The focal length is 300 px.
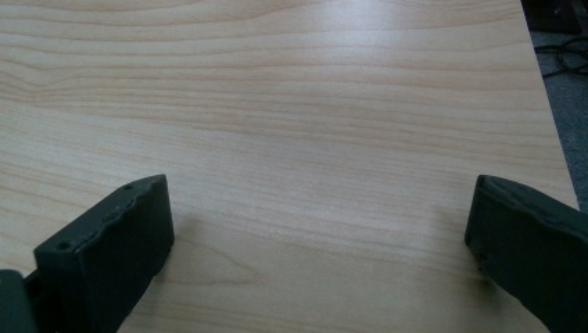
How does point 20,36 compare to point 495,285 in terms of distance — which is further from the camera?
point 20,36

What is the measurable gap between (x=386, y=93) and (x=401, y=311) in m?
0.08

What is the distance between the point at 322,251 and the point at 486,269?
4.5 centimetres

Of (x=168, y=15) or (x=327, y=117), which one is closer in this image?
(x=327, y=117)

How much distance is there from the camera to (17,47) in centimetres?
13.5

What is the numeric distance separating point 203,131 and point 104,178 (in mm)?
38

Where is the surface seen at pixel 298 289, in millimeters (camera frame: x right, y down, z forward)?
(2, 37, 91)

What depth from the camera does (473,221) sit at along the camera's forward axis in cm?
8.1

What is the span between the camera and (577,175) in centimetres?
85.6

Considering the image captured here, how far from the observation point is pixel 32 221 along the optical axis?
0.328ft

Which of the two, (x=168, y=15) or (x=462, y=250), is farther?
(x=168, y=15)

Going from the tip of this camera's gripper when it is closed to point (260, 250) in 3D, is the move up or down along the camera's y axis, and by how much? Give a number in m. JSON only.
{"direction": "down", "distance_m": 0.020}

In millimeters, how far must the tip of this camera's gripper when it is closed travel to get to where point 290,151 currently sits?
15

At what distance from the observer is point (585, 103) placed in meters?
0.96

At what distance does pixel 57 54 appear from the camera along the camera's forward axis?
0.438 feet

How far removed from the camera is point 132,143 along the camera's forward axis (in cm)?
11.3

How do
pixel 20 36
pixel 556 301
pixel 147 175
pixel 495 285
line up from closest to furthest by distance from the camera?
pixel 556 301 < pixel 495 285 < pixel 147 175 < pixel 20 36

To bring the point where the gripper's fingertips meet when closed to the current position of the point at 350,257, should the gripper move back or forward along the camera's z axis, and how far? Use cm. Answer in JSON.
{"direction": "back", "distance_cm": 1.7}

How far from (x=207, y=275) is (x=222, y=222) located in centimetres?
1.7

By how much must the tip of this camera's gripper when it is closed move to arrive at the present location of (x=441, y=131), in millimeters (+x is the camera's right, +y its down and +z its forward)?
(48, -20, 3)

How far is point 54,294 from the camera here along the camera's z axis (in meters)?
0.05

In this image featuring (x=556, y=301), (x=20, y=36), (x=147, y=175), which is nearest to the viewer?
(x=556, y=301)

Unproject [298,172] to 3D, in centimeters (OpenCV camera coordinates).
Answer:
(0.2, 0.2, 10.8)

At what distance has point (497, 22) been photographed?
14.2cm

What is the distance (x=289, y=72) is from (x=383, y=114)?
43 mm

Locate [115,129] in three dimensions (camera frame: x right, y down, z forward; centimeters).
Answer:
(-6.9, -1.4, 11.6)
